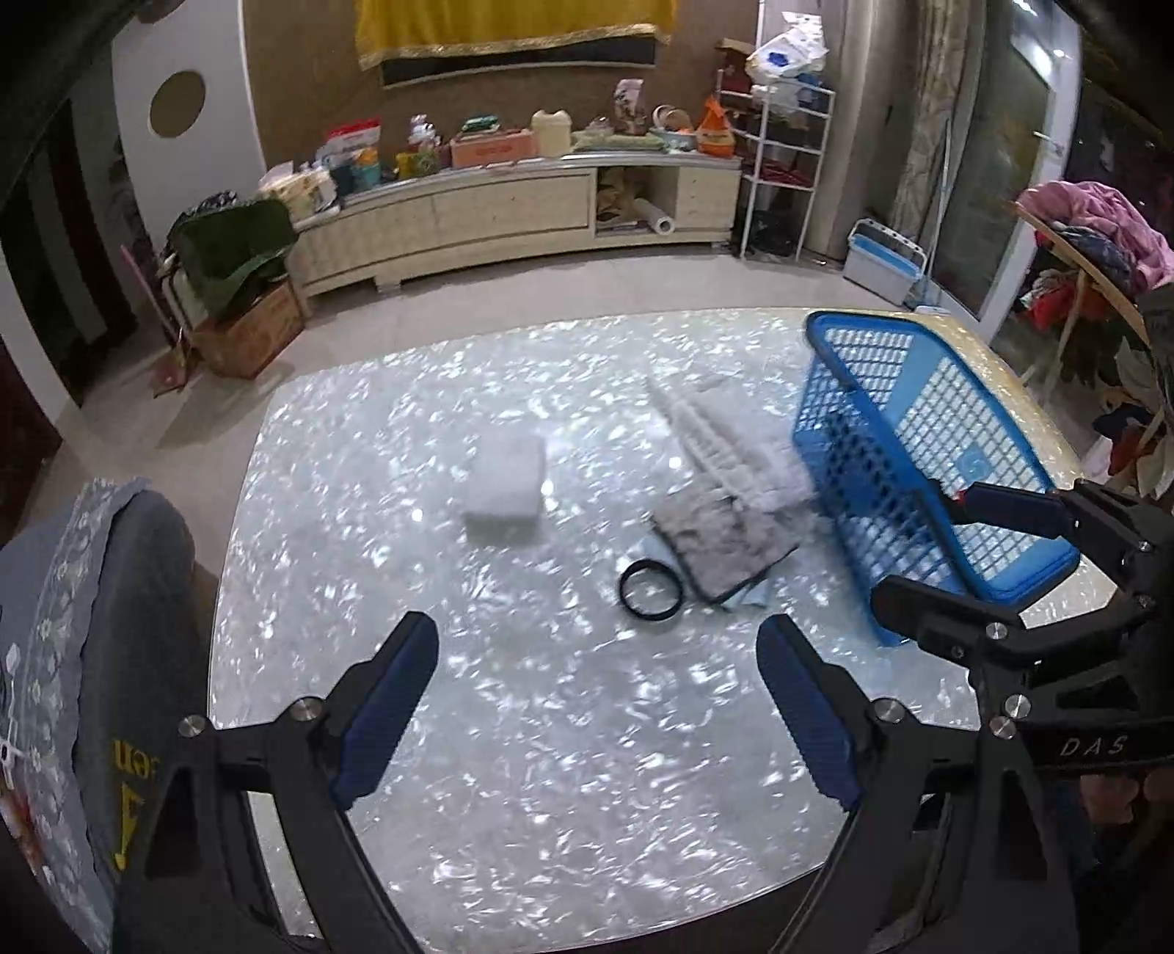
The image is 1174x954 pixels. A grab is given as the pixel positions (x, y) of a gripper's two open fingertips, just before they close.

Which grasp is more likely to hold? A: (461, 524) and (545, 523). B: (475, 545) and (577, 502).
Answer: A

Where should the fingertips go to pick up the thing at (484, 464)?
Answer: [[464, 481], [556, 484]]

